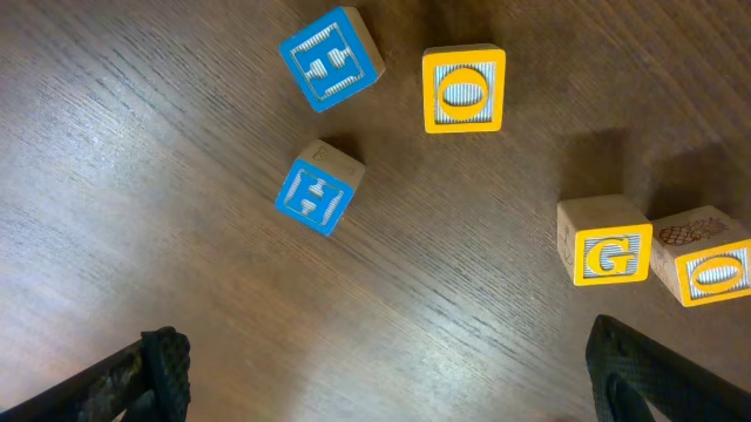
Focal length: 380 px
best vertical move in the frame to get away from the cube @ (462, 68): down
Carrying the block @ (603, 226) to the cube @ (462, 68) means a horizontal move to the left in the frame.
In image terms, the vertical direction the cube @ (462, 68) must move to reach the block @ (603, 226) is down.
